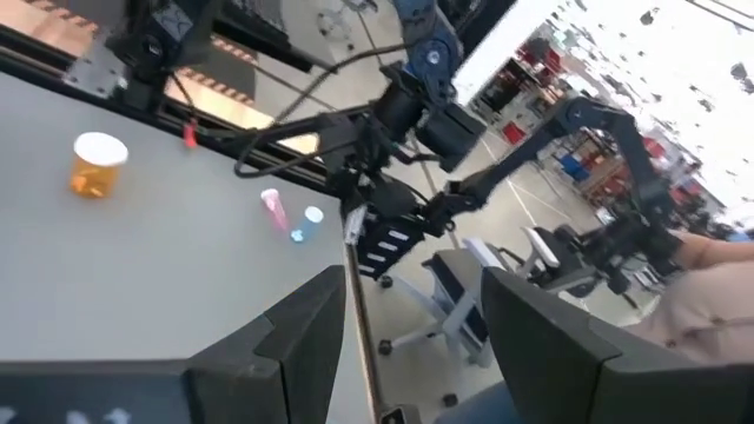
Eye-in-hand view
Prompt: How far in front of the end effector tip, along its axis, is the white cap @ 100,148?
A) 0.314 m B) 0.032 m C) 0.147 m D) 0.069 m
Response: A)

